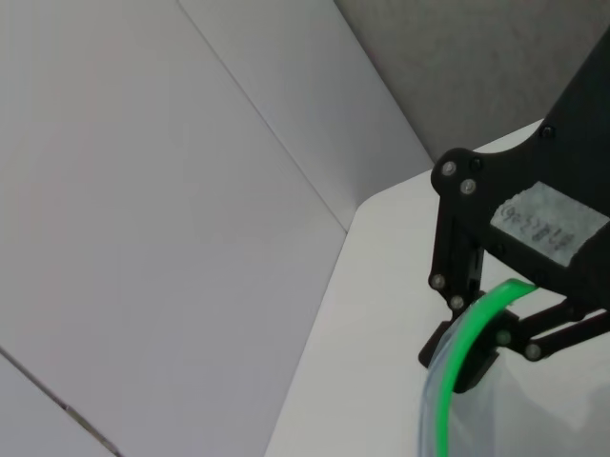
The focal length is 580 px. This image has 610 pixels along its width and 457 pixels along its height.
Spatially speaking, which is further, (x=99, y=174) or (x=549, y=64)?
(x=549, y=64)

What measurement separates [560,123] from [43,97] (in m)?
0.368

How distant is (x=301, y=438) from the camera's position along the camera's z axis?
46.5cm

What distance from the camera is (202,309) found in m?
0.479

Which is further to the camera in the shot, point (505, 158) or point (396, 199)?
point (396, 199)

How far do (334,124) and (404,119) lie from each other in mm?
259

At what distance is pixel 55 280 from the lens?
0.383 meters

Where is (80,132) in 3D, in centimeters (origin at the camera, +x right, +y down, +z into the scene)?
(-16.3, -7.4, 43.7)

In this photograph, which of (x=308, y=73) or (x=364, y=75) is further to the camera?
(x=364, y=75)

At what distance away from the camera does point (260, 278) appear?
1.815ft

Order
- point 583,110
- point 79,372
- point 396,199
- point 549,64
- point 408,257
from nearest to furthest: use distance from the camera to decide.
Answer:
1. point 583,110
2. point 79,372
3. point 408,257
4. point 396,199
5. point 549,64

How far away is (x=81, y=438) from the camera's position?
1.194ft

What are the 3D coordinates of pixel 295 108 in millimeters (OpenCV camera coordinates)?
(-3, -150, 705)

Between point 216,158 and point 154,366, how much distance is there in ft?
0.704

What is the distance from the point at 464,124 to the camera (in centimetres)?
94.0

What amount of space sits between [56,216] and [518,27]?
690mm

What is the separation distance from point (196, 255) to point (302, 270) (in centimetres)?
15.1

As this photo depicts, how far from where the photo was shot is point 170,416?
1.384ft

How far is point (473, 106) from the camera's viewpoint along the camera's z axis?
3.003ft

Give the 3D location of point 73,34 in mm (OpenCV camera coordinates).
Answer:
(-177, -155, 461)

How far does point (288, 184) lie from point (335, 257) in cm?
10.4

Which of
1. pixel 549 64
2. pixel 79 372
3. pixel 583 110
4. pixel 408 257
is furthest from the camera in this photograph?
pixel 549 64

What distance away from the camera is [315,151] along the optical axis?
710mm
